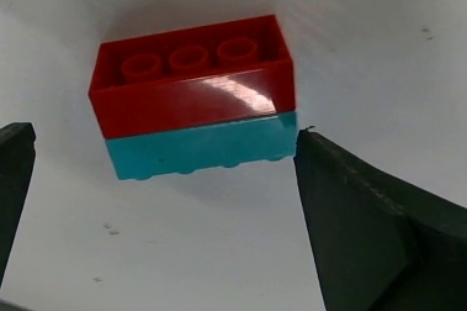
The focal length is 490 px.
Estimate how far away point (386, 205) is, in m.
0.086
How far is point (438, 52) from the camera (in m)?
0.179
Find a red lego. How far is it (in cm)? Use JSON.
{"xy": [226, 70], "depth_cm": 14.7}
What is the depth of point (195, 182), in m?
0.214
